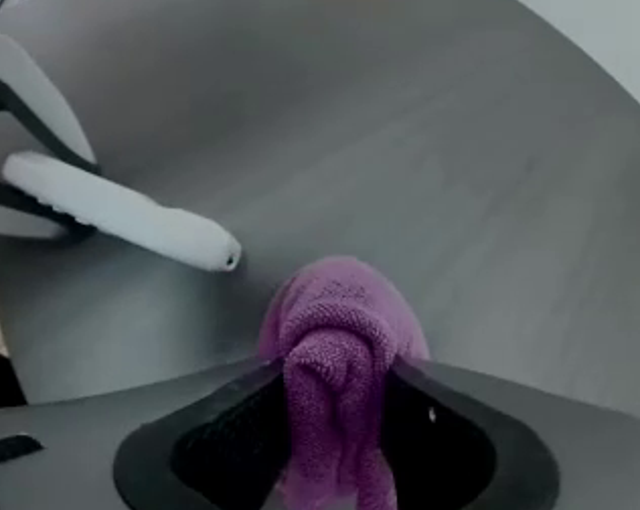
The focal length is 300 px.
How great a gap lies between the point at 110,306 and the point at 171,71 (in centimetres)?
19.1

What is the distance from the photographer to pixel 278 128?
0.675 ft

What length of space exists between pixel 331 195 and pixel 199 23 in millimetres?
233

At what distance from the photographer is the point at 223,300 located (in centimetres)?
16.4

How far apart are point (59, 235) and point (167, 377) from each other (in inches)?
4.30

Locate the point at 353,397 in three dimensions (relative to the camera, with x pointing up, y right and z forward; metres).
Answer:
(-0.047, 0.010, 0.097)

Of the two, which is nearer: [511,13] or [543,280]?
[543,280]

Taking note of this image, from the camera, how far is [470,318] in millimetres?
177

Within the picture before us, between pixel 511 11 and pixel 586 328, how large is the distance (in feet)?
1.65

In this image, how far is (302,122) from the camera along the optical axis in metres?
0.21

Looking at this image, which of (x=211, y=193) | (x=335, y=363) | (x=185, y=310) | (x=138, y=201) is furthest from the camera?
(x=211, y=193)

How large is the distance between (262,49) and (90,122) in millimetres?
158

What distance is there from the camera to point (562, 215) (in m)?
0.21

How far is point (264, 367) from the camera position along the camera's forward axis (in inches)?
3.90

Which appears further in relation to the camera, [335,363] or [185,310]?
[185,310]

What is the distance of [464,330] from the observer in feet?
0.57

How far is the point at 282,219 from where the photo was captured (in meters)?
0.18

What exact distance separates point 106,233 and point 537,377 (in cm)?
28.4

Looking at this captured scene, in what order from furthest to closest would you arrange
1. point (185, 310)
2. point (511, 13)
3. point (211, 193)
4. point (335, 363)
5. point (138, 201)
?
point (511, 13)
point (211, 193)
point (185, 310)
point (138, 201)
point (335, 363)

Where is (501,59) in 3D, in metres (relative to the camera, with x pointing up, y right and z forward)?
(0.229, 0.218, 0.282)

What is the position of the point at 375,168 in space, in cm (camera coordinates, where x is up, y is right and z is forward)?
(6.0, 3.9, 20.4)

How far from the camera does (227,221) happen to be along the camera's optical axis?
0.587 ft
